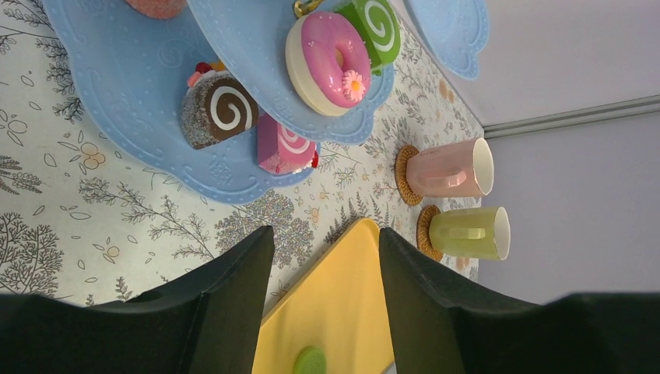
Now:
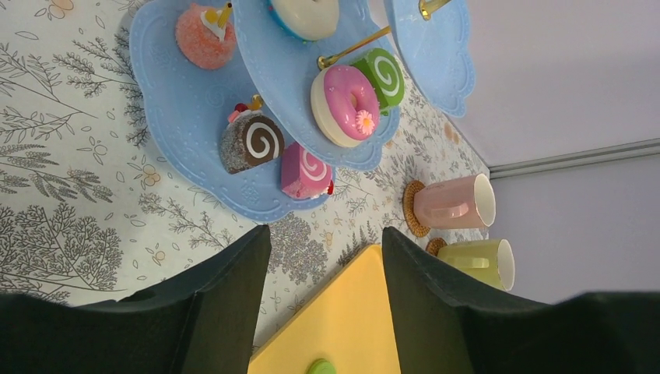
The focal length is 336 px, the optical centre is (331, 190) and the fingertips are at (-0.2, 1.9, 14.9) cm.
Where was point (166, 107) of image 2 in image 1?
[105, 68]
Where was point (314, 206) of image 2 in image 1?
[296, 181]
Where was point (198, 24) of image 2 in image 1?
out of view
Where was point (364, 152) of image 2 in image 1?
[353, 120]
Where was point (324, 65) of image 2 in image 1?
[301, 12]
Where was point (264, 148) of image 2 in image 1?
[233, 118]
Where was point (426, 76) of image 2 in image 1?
[433, 26]
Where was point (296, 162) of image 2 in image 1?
[274, 132]
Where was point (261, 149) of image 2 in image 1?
[229, 119]
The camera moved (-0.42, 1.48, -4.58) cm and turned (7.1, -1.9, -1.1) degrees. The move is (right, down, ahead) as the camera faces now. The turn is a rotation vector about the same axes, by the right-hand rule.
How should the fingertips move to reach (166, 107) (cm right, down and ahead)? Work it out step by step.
Match in image 1: (105, 68)
Lens distortion: small
Corrected for the turn = (105, 68) rotated by (-7.1, 1.9, 1.1) degrees = (130, 111)
Disparity in x = 130 - 166 = -36 px
Pixels from centre = 130 - 331 = -201 px
Depth = (focal length * move right - pixels from centre * move ahead) / disparity = (336 * (-0.42) - (-201) * (-4.58)) / (-36) = (-141.12 - 920.58) / (-36) = -1061.7 / (-36) = 29.5 cm
Right of the camera ≈ -14.6 cm
Down from the camera ≈ -7.4 cm
From the fingertips = (right, down, depth) - fingertips = (-14.6, -7.4, 29.5) - (-0.2, 1.9, 14.9) = (-14.4, -9.3, 14.6) cm
Would the fingertips close on that exact spot? no
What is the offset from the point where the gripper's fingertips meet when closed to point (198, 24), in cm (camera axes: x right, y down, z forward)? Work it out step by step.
Match in image 1: out of view, so can't triangulate
Depth by eye ≈ 29.1 cm
Right of the camera ≈ -11.7 cm
Down from the camera ≈ -14.6 cm
From the fingertips = (right, down, depth) - fingertips = (-11.7, -14.6, 29.1) - (-0.2, 1.9, 14.9) = (-11.5, -16.5, 14.2) cm
Would the fingertips close on that exact spot? no
